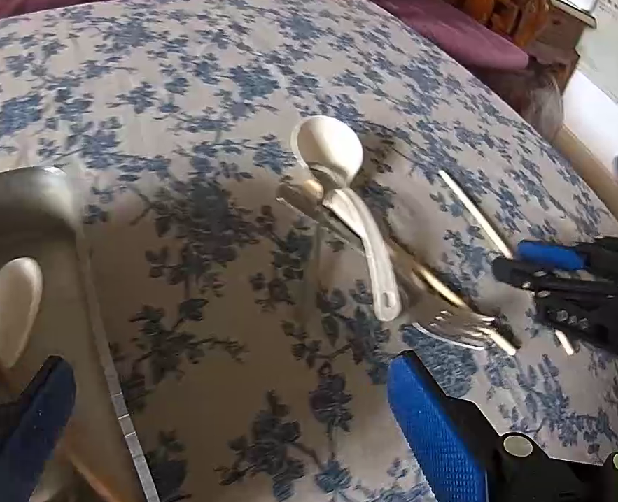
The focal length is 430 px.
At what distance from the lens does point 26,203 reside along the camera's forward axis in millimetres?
210

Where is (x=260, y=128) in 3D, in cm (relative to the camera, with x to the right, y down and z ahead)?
(-3.9, -10.5, 35.6)

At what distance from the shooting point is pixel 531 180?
1.379 ft

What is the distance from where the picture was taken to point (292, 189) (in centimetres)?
31.6

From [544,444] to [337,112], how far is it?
335 mm

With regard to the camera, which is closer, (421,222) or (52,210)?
(52,210)

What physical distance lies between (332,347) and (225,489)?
0.099m

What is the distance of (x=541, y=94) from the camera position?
150.6cm

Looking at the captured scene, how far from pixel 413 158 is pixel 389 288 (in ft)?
0.552

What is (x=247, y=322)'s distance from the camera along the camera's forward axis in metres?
0.238

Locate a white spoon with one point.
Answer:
(10, 305)

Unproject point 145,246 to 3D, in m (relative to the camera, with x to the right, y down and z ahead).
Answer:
(-0.101, -0.003, 0.252)

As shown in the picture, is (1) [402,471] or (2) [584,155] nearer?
(1) [402,471]

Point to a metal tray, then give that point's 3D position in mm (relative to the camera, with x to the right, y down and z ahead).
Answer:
(64, 326), at (-131, 42, 205)

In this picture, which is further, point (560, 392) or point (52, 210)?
point (560, 392)

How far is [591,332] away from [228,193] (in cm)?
25.4

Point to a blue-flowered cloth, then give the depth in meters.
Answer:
(199,103), 0.363 meters

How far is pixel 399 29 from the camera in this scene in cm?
62.8

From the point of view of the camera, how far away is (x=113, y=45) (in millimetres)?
408

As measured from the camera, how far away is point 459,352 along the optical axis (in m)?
0.260
